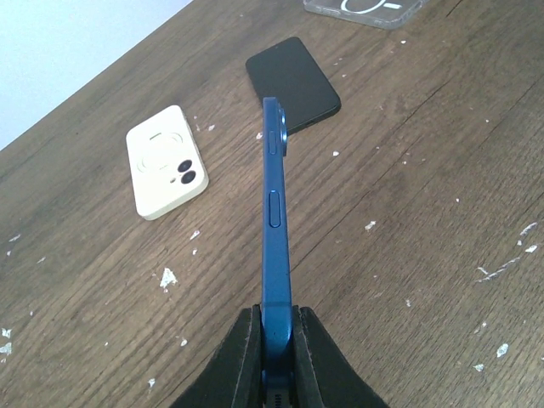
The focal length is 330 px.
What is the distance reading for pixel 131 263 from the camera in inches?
11.74

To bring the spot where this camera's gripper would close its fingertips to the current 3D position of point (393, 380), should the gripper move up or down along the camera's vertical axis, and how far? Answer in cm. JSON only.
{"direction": "down", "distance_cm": 6.3}

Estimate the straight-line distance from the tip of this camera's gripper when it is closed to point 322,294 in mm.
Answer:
136

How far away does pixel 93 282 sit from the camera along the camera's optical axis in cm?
30.1

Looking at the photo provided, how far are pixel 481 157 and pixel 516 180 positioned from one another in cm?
2.8

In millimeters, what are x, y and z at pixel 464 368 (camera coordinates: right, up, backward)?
(102, -87, -177)

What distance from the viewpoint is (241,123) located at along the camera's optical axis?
1.164 ft

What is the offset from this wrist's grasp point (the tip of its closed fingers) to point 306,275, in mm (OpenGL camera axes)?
(21, -14, -141)

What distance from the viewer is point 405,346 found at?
192 mm

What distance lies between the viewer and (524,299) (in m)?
0.185

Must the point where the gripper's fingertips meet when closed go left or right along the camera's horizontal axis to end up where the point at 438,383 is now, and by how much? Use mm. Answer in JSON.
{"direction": "right", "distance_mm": 87}

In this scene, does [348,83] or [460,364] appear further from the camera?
[348,83]

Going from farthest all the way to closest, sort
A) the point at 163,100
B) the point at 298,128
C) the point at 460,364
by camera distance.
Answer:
the point at 163,100
the point at 298,128
the point at 460,364

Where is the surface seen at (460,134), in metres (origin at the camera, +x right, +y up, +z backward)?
(0.144, 0.056, -0.258)

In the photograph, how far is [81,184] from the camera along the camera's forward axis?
15.53 inches

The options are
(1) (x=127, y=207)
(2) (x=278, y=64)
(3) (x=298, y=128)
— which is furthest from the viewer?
(2) (x=278, y=64)

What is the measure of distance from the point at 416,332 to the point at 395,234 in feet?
0.218

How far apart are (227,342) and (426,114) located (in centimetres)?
27.1

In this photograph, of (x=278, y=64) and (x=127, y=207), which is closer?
(x=127, y=207)

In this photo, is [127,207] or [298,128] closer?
[298,128]

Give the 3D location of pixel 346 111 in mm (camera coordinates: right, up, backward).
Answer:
(67, 89, -312)

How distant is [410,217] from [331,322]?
0.092m

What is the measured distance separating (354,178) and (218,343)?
0.527 feet

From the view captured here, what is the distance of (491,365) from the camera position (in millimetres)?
174

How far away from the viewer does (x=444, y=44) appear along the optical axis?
31.8cm

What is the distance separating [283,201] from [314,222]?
0.504 feet

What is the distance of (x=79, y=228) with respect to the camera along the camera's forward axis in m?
0.351
